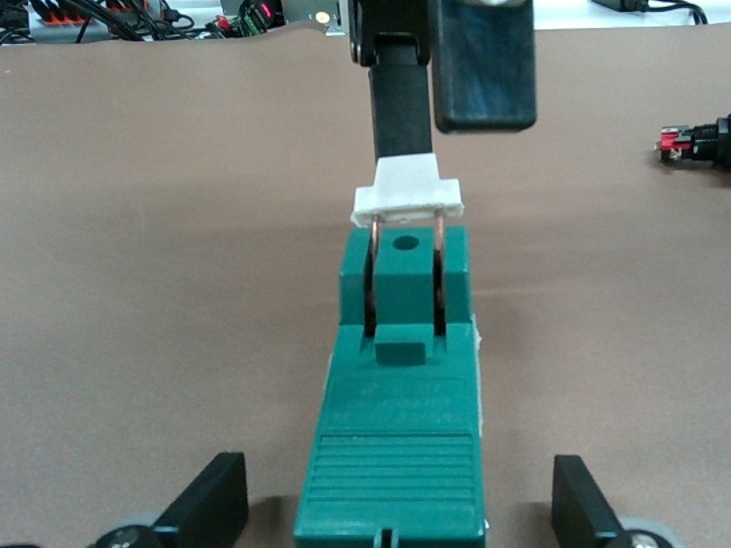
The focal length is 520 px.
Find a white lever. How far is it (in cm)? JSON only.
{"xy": [411, 199], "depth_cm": 17.9}
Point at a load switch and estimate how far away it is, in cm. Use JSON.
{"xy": [394, 431], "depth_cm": 13.2}
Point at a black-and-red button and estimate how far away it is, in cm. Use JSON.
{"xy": [720, 144], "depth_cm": 30.8}
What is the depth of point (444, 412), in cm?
13.7
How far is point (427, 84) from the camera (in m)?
0.188
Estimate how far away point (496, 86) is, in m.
0.127
